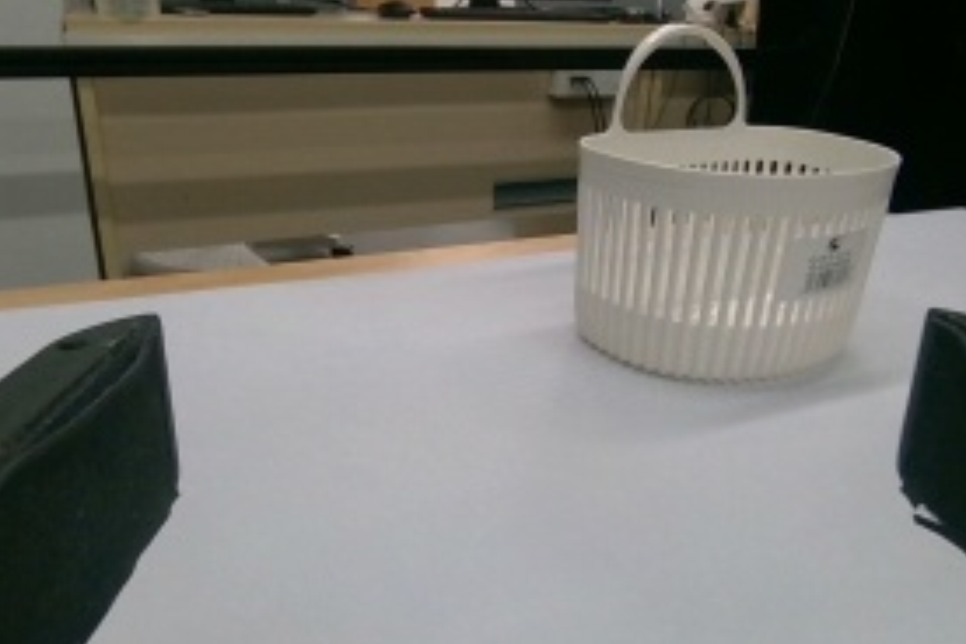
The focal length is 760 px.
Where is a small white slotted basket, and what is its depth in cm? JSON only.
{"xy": [729, 215], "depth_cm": 32.5}
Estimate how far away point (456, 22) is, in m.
1.510
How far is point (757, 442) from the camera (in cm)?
31.2
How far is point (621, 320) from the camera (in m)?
0.368
